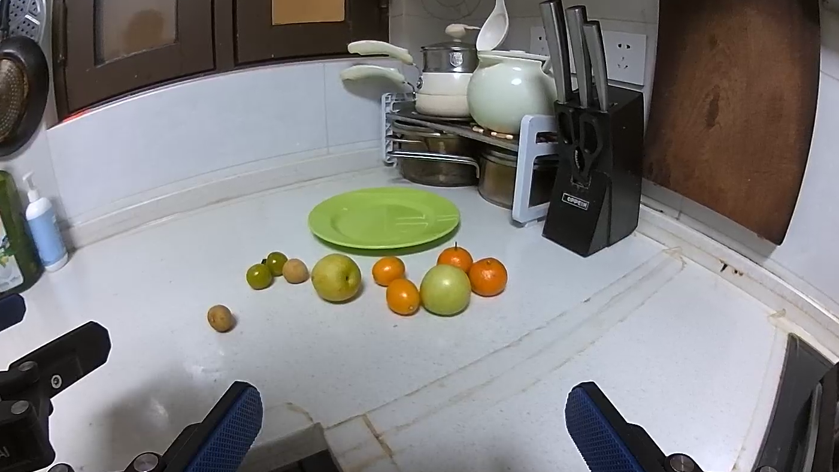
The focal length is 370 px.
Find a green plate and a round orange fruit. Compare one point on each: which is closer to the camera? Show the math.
Green plate: pixel (390, 217), depth ≈ 56.0 cm
Round orange fruit: pixel (487, 274), depth ≈ 37.7 cm
Compare the depths: 37.7 < 56.0
Answer: round orange fruit
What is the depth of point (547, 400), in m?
0.27
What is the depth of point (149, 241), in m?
0.51
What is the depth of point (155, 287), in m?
0.40
